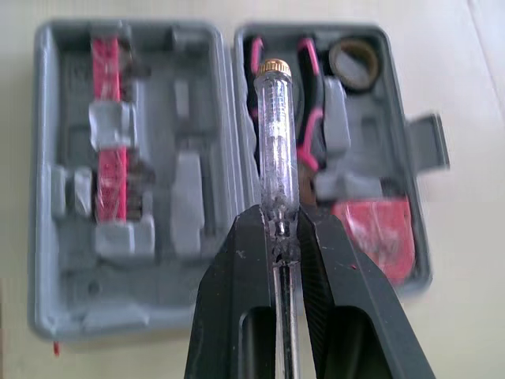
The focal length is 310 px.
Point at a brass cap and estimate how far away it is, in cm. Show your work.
Location: (271, 65)
Edges: (259, 66), (289, 68)
Size in the image = √((289 − 259)² + (68 − 66)²) = 30 px
Real size ≈ 1.0 cm
Depth = focal length × real size / size in the image = 310 × 1.0 / 30 = 10.3 cm
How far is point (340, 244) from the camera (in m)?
0.071
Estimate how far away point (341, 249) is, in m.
0.069
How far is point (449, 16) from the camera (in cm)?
28.0
